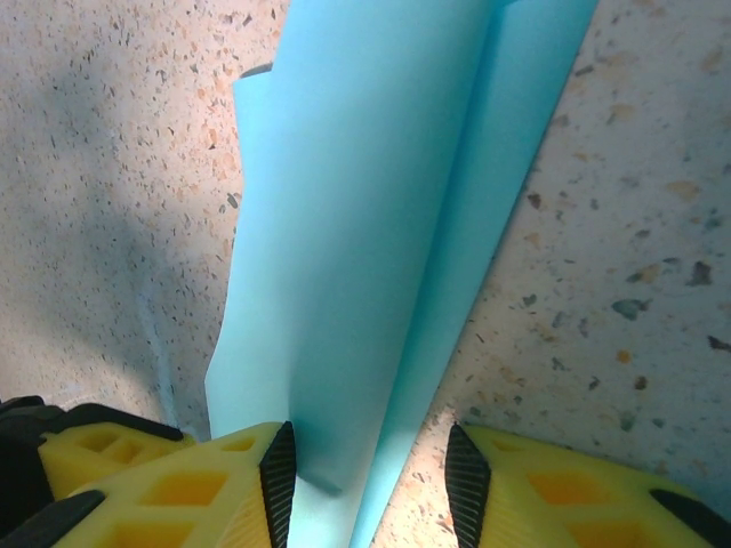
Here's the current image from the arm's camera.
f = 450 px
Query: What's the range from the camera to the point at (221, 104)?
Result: It's 4.5 inches away.
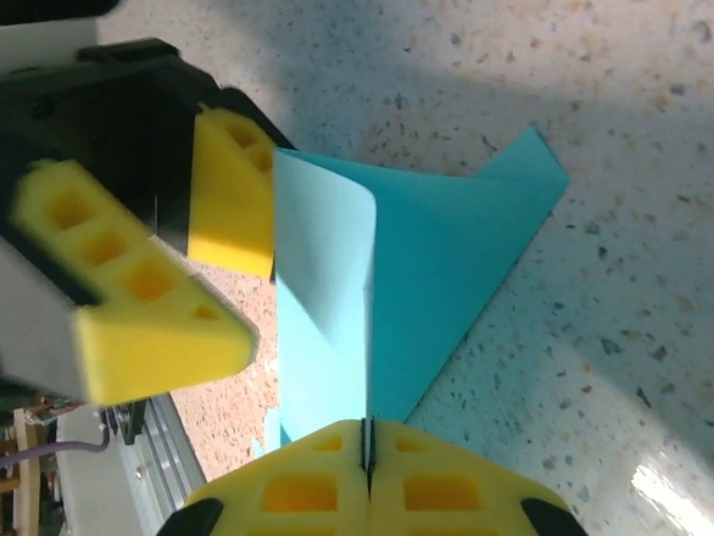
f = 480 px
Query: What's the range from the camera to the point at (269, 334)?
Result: It's 9.0 inches away.
